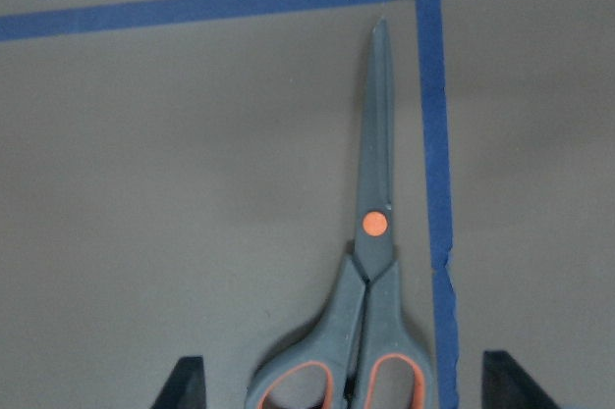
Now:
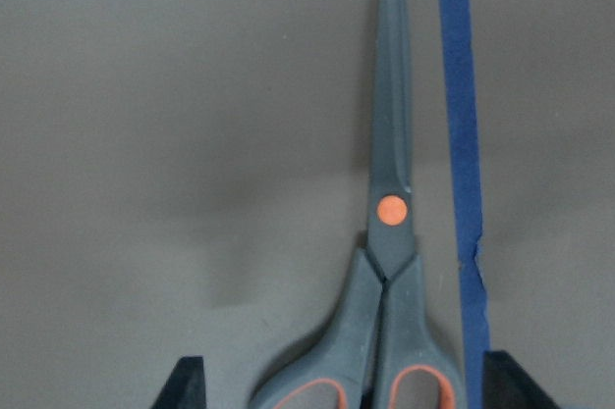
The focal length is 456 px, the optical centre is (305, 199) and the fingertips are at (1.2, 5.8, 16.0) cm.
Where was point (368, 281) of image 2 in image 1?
[353, 282]
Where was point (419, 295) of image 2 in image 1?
[396, 295]
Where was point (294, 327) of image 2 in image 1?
[291, 318]
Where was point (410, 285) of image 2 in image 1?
[388, 286]
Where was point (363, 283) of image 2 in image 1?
[349, 283]
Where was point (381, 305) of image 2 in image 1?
[364, 302]
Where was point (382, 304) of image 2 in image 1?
[365, 301]
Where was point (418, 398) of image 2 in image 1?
[395, 383]
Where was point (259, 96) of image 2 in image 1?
[268, 127]
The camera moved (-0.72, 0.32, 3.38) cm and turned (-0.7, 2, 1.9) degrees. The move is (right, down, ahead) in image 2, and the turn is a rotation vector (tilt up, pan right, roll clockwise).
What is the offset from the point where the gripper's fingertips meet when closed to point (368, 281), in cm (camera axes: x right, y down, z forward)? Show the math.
Match in image 1: (353, 282)
Lens distortion: small
With the camera's turn undone = (353, 282) rotated by (0.7, -2, -1.9) degrees = (339, 275)
Parallax in x = 339 − 368 = -29 px
Pixels from centre = 339 − 305 = 34 px
Depth = (focal length × move right − pixels from centre × move ahead) ÷ parallax = (456 × (-0.72) − 34 × 3.38) ÷ (-29) = (-328.32 − 114.92) ÷ (-29) = -443.24 ÷ (-29) = 15.3 cm
Right of the camera = (x − centre x) × depth ÷ focal length = (368 − 305) × 15.3 ÷ 456 = 2.1 cm
Down from the camera = (y − centre y) × depth ÷ focal length = (281 − 199) × 15.3 ÷ 456 = 2.8 cm
From the fingertips = (right, down, depth) − fingertips = (2.1, 2.8, 15.3) − (1.2, 5.8, 16.0) = (0.9, -3.0, -0.7) cm
Between the fingers? no
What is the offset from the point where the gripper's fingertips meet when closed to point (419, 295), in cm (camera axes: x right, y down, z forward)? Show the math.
Match in image 1: (396, 295)
Lens distortion: small
With the camera's turn undone = (396, 295) rotated by (0.7, -2, -1.9) degrees = (382, 286)
Parallax in x = 382 − 419 = -37 px
Pixels from centre = 382 − 305 = 77 px
Depth = (focal length × move right − pixels from centre × move ahead) ÷ parallax = (456 × (-0.72) − 77 × 3.38) ÷ (-37) = (-328.32 − 260.26) ÷ (-37) = -588.58 ÷ (-37) = 15.9 cm
Right of the camera = (x − centre x) × depth ÷ focal length = (419 − 305) × 15.9 ÷ 456 = 4.0 cm
Down from the camera = (y − centre y) × depth ÷ focal length = (295 − 199) × 15.9 ÷ 456 = 3.3 cm
From the fingertips = (right, down, depth) − fingertips = (4.0, 3.3, 15.9) − (1.2, 5.8, 16.0) = (2.8, -2.5, -0.1) cm
Between the fingers? no
